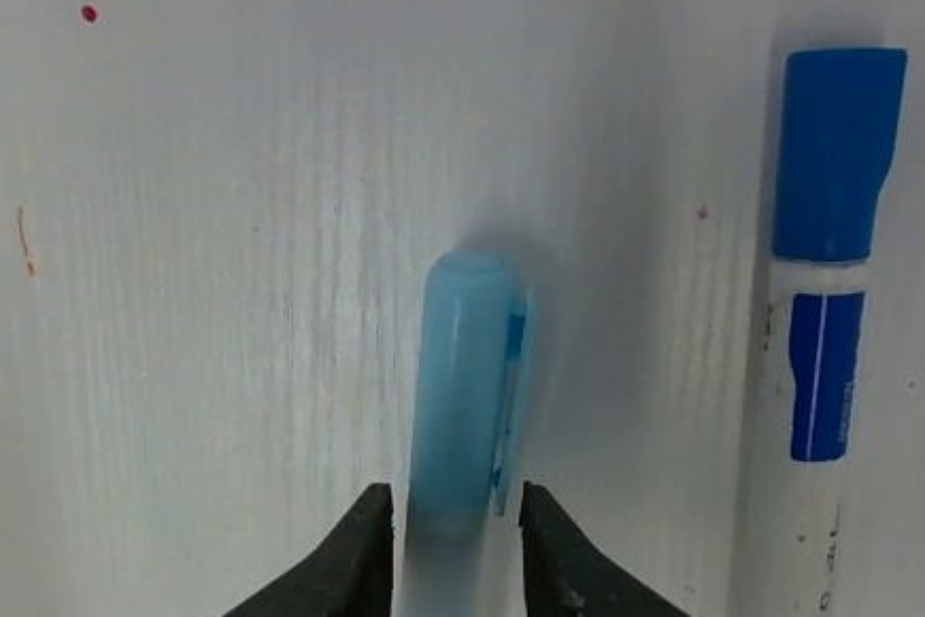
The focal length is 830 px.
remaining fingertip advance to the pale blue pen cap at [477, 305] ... 2.1 cm.
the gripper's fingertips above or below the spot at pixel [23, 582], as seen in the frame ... Above.
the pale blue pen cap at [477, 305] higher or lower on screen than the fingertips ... Higher.
